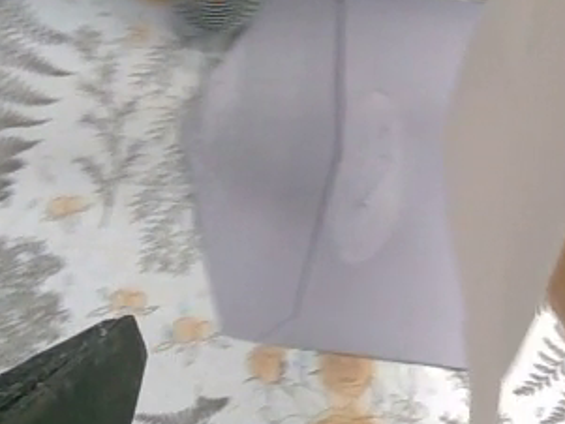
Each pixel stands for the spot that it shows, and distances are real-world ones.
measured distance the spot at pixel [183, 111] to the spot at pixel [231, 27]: 0.053 m
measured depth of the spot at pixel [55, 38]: 0.471 m
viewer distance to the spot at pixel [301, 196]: 0.435 m
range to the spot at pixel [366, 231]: 0.427 m
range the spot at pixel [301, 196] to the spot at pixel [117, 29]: 0.145 m
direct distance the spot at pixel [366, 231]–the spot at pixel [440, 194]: 0.046 m
